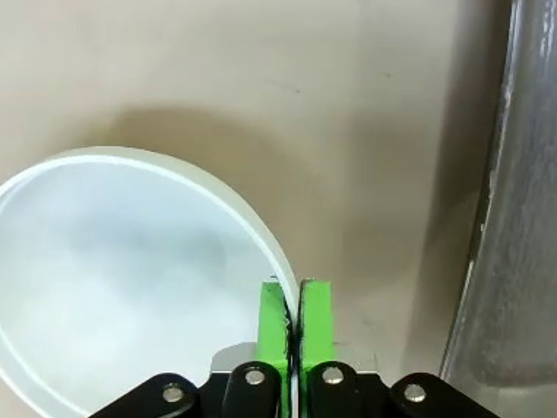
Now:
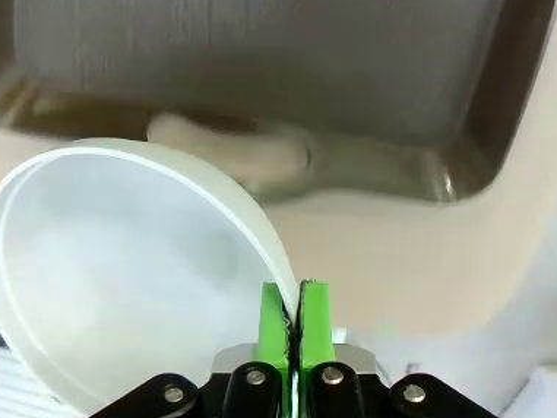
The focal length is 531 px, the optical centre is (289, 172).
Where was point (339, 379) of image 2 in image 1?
on the gripper
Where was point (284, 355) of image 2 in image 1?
on the gripper
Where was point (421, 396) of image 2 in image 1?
on the gripper
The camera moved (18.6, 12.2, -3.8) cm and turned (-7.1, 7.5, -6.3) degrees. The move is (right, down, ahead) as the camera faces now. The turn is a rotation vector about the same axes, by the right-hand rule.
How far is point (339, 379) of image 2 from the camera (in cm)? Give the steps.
In image 1: it moves with the camera, so can't triangulate
Depth ≈ 10.1 cm
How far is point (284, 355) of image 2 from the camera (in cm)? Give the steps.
In image 1: it moves with the camera, so can't triangulate
Depth ≈ 11.7 cm
